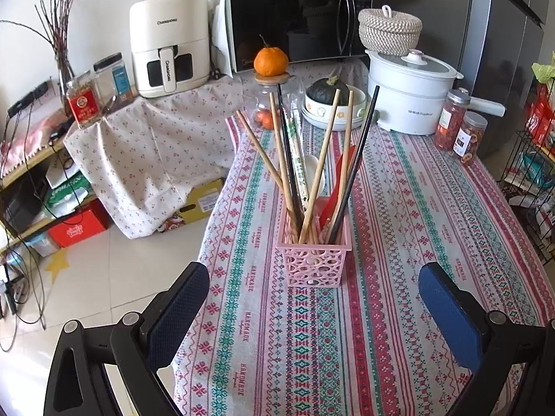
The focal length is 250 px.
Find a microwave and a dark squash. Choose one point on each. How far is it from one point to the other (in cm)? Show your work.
Microwave: pixel (305, 18), depth ≈ 60.0 cm
Dark squash: pixel (321, 92), depth ≈ 56.6 cm
Offset in the image plane ≈ 26.8 cm
Depth offset = 60.0 − 56.6 = 3.4 cm
Total distance = √(offset in the image plane² + depth offset²) = √(26.8² + 3.4²) = 27.0 cm
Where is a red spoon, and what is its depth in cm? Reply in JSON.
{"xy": [328, 210], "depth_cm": 30.6}
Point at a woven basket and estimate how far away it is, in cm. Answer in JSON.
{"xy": [385, 31], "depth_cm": 51.0}
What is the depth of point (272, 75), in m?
0.547
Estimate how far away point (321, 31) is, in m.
0.654
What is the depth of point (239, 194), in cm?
44.5
